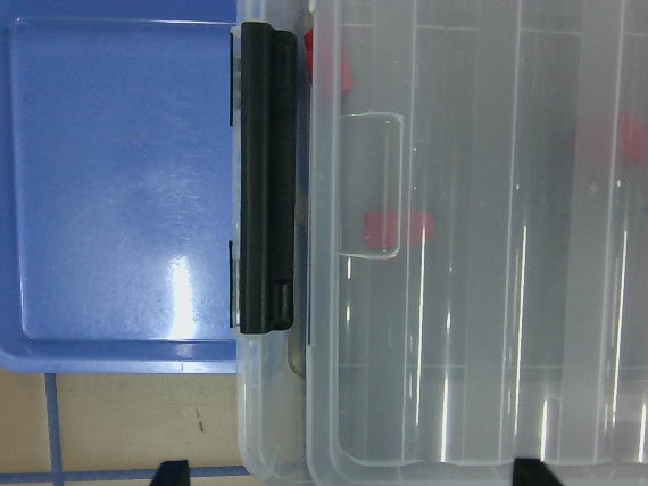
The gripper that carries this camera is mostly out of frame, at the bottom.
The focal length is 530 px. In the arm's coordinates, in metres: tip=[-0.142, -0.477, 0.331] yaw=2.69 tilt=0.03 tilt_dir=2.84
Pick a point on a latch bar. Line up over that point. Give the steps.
Latch bar: pixel (265, 194)
Where the gripper would land: (316, 301)
Offset right in the picture ≈ -0.035 m
Offset up in the picture ≈ 0.090 m
Picture right, in the arm's axes = (cos(yaw), sin(yaw)) = (cos(2.69), sin(2.69)) = (-0.900, 0.436)
Picture up, in the arm's axes = (-sin(yaw), cos(yaw)) = (-0.436, -0.900)
Move = offset right × picture right + offset up × picture up = -0.035 × (-0.900, 0.436) + 0.090 × (-0.436, -0.900) = (-0.008, -0.096) m
New position = tip + move = (-0.142, -0.477) + (-0.008, -0.096) = (-0.150, -0.573) m
Length of the move = √((-0.008)² + (-0.096)²) = 0.096 m
Lined up before moving (within 0.02 m)? 0.096 ≥ 0.02, so no
